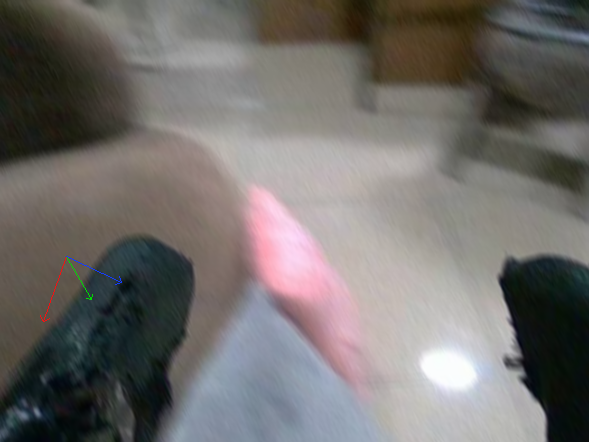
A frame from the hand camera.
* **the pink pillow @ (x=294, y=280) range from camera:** 0.667 meters
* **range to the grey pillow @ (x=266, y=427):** 0.549 meters
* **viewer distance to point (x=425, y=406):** 0.862 meters
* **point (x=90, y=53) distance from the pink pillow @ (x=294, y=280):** 0.528 meters
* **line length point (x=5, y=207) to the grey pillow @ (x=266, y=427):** 0.506 meters
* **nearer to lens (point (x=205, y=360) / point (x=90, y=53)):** Point (x=205, y=360)
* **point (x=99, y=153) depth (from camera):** 0.854 meters
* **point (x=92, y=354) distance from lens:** 0.064 meters
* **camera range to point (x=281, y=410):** 0.566 meters
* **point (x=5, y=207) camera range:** 0.725 meters
